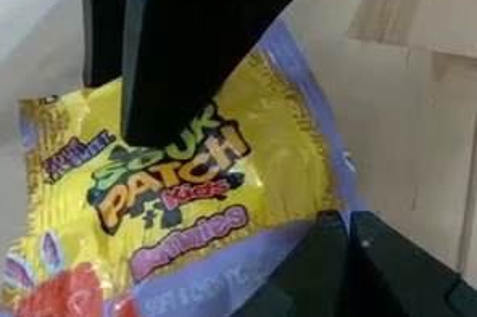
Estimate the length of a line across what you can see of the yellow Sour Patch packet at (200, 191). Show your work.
Real span ≈ 7.7 cm
Opposite edges: (12, 248), (342, 149)
Span in pixels = √((342 − 12)² + (248 − 149)²) = 345 px
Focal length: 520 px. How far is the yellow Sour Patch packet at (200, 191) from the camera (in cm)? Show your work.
Depth = focal length × real span ÷ span in pixels = 520 × 7.7 ÷ 345 = 11.6 cm
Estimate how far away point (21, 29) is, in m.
0.171
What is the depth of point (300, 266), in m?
0.079
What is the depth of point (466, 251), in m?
0.110
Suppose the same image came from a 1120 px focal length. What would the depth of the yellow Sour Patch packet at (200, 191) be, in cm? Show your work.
Depth = focal length × real span ÷ span in pixels = 1120 × 7.7 ÷ 345 = 25.0 cm
